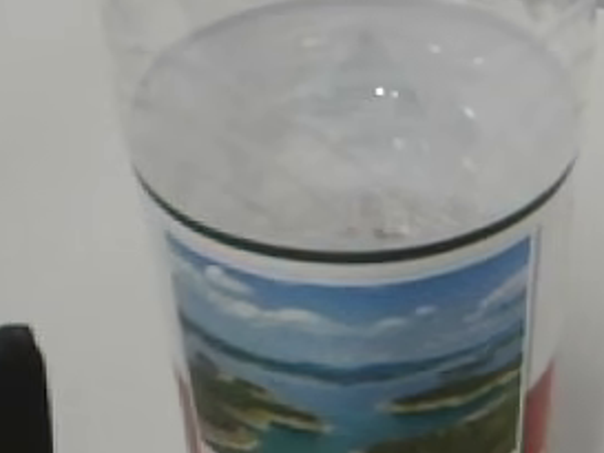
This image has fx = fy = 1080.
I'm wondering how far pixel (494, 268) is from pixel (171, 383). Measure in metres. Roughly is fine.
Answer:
0.15m
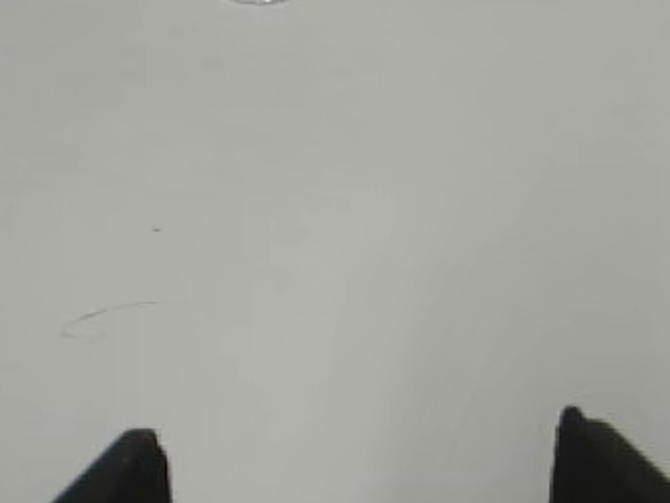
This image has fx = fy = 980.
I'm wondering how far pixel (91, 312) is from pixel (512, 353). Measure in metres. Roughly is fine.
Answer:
0.15m
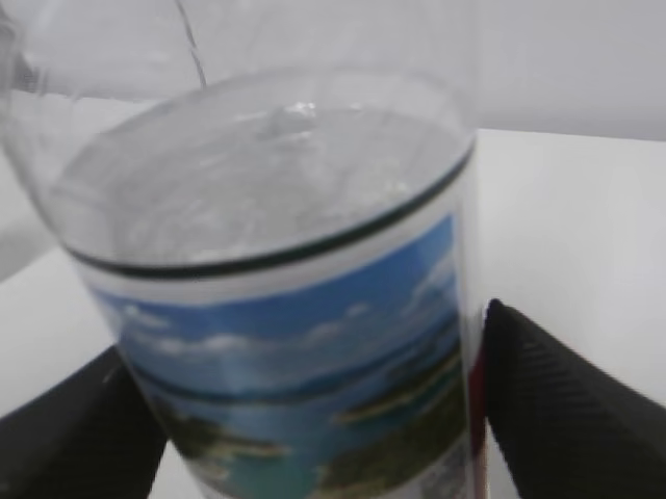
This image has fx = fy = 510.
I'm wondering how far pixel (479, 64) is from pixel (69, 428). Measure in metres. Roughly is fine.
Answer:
0.35m
